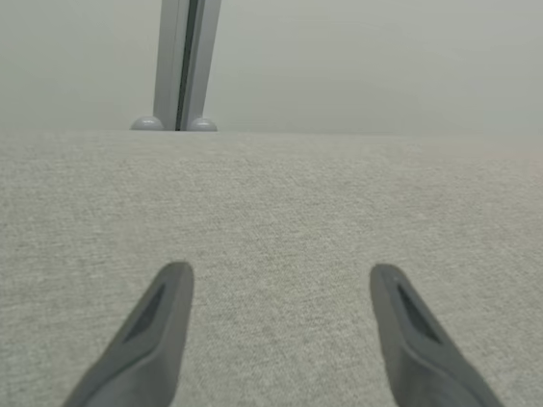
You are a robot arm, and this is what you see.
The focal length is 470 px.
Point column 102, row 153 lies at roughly 25 cm from the camera.
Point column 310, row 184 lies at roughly 26 cm from the camera.
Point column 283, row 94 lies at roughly 64 cm from the camera.
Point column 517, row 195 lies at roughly 31 cm from the camera.
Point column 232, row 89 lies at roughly 61 cm from the camera.
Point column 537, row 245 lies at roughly 25 cm from the camera.
